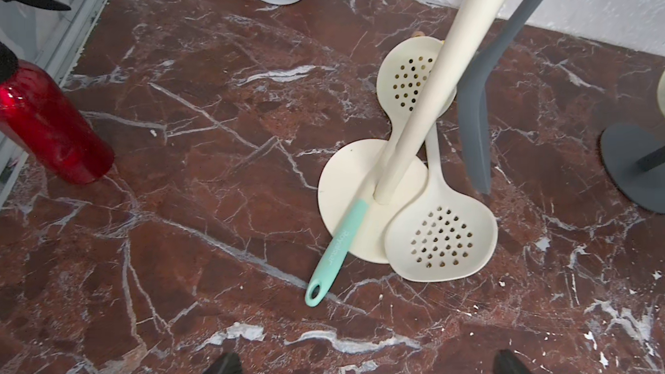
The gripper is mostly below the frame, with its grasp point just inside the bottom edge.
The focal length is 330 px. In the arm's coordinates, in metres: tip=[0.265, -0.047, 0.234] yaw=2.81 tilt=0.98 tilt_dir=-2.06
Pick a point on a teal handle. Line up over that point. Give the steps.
Teal handle: at (330, 262)
Where the gripper would land: (310, 371)
Error right in the image ≈ 0.011 m
Error up in the image ≈ 0.086 m
Image right, in the arm's axes = (cos(yaw), sin(yaw)) = (cos(2.81), sin(2.81)) = (-0.946, 0.326)
Image up, in the arm's axes = (-sin(yaw), cos(yaw)) = (-0.326, -0.946)
Move = error right × image right + error up × image up = 0.011 × (-0.946, 0.326) + 0.086 × (-0.326, -0.946) = (-0.038, -0.078) m
Target = tip + move = (0.265, -0.047) + (-0.038, -0.078) = (0.227, -0.125) m
Length of the move = √((-0.038)² + (-0.078)²) = 0.087 m
Already lined up (within 0.02 m)? 0.087 ≥ 0.02, so no
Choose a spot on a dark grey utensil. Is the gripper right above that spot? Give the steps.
Dark grey utensil: at (471, 86)
Where the gripper would land: (310, 371)
Error right in the image ≈ 0.075 m
Error up in the image ≈ 0.150 m
Image right, in the arm's axes = (cos(yaw), sin(yaw)) = (cos(2.81), sin(2.81)) = (-0.946, 0.326)
Image up, in the arm's axes = (-sin(yaw), cos(yaw)) = (-0.326, -0.946)
Move = error right × image right + error up × image up = 0.075 × (-0.946, 0.326) + 0.150 × (-0.326, -0.946) = (-0.120, -0.117) m
Target = tip + move = (0.265, -0.047) + (-0.120, -0.117) = (0.145, -0.164) m
Length of the move = √((-0.120)² + (-0.117)²) = 0.168 m
Lined up (within 0.02 m)? 0.168 ≥ 0.02, so no
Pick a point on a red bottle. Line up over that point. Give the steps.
Red bottle: at (26, 104)
Where the gripper would land: (310, 371)
Error right in the image ≈ -0.219 m
Error up in the image ≈ 0.156 m
Image right, in the arm's axes = (cos(yaw), sin(yaw)) = (cos(2.81), sin(2.81)) = (-0.946, 0.326)
Image up, in the arm's axes = (-sin(yaw), cos(yaw)) = (-0.326, -0.946)
Move = error right × image right + error up × image up = -0.219 × (-0.946, 0.326) + 0.156 × (-0.326, -0.946) = (0.156, -0.219) m
Target = tip + move = (0.265, -0.047) + (0.156, -0.219) = (0.421, -0.266) m
Length of the move = √(0.156² + (-0.219)²) = 0.269 m
Already lined up (within 0.02 m)? 0.269 ≥ 0.02, so no
